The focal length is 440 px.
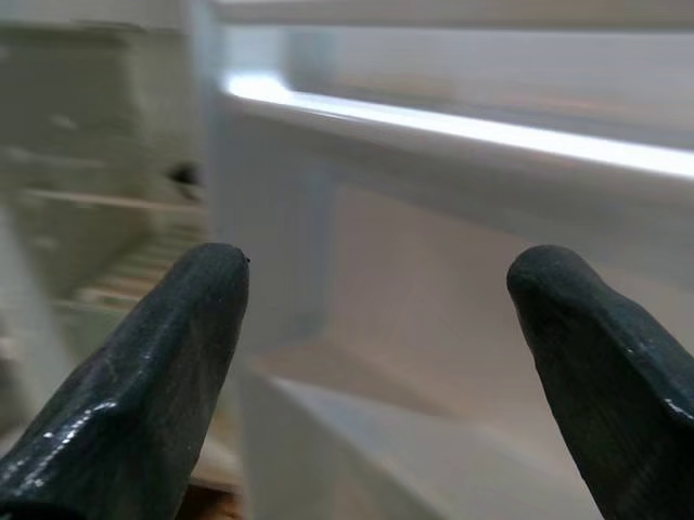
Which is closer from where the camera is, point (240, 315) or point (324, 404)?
point (240, 315)

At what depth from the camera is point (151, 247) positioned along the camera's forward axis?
0.81 meters

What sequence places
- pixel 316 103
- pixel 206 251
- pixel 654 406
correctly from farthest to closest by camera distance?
pixel 316 103 > pixel 206 251 > pixel 654 406

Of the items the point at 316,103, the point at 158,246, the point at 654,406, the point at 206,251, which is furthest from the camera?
the point at 158,246

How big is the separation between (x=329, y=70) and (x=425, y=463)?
0.832 ft

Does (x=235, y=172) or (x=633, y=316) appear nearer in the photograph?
(x=633, y=316)

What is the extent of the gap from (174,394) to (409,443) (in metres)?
0.28

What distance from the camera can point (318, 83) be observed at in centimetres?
24.3

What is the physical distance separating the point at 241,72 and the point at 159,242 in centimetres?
64.5

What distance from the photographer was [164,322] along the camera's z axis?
6.6cm

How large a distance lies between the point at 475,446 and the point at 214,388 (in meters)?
0.27

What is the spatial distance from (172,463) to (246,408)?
315 millimetres

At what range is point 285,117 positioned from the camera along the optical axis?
0.25 metres

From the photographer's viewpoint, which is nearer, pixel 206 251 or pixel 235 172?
pixel 206 251

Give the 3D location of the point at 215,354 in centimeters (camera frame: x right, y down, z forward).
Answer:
(-2.5, 1.9, 8.3)

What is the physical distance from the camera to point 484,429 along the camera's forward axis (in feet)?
1.00

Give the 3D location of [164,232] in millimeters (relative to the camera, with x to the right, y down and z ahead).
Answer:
(-353, -40, 856)

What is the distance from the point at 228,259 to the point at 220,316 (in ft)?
0.04

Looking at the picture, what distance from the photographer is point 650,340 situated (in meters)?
0.07

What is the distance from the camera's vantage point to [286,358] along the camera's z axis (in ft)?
1.17

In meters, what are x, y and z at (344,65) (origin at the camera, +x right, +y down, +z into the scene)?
(-0.001, -0.097, 0.227)

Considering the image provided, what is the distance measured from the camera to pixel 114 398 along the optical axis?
5.6 centimetres

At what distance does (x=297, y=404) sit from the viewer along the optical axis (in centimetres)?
35.1
